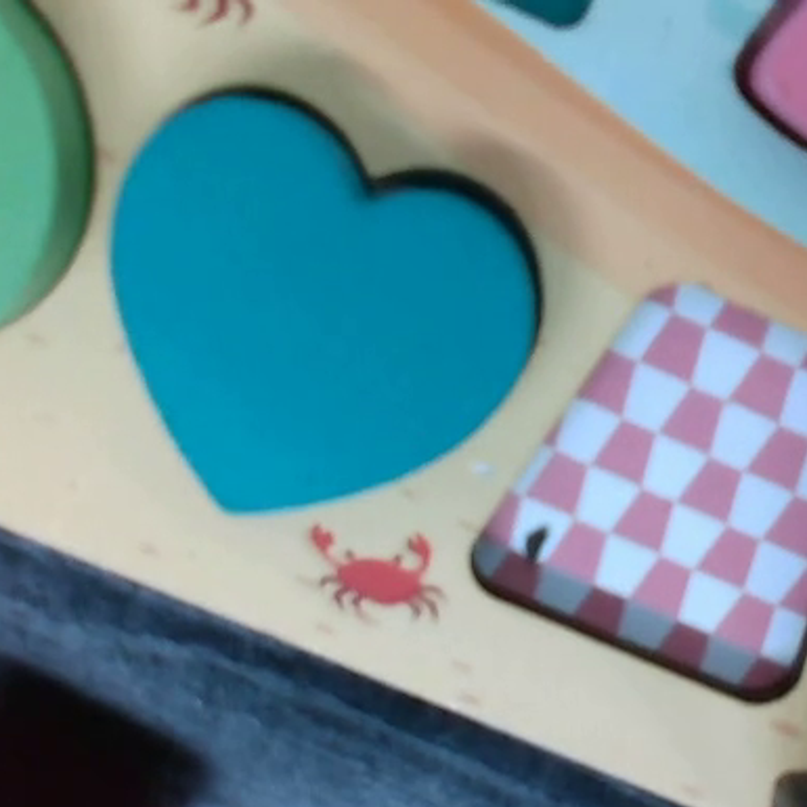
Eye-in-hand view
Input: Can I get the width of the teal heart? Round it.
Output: Approx. 0.03 m.
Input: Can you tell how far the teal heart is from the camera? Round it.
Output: Approx. 0.10 m.
